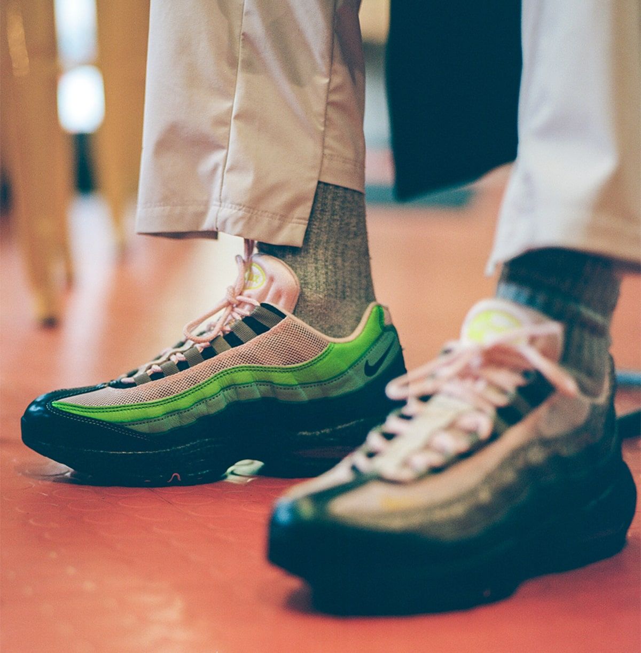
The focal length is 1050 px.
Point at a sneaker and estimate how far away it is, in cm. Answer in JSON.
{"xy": [228, 393], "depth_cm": 77.8}
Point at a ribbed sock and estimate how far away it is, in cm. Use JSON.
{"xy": [331, 262], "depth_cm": 80.8}
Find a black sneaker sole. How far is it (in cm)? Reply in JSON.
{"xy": [467, 571], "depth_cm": 61.1}
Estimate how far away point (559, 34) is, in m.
0.63
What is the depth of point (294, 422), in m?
0.79
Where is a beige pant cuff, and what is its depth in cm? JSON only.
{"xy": [221, 222], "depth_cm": 78.6}
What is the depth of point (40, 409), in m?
0.77
